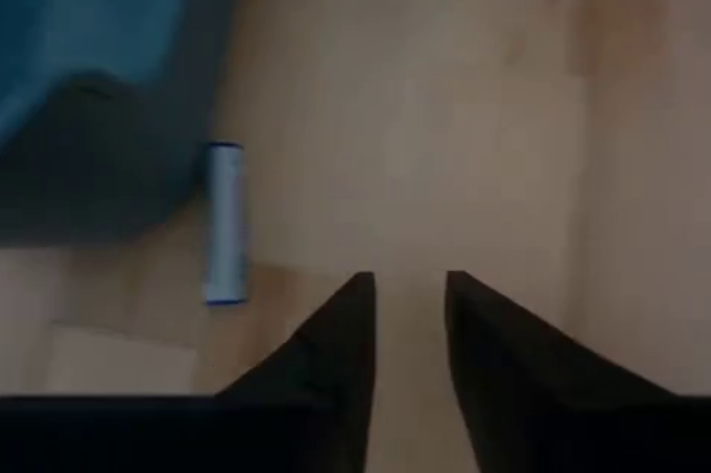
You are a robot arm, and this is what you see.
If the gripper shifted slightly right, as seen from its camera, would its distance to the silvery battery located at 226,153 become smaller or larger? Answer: larger
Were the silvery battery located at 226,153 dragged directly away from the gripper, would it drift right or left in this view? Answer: left
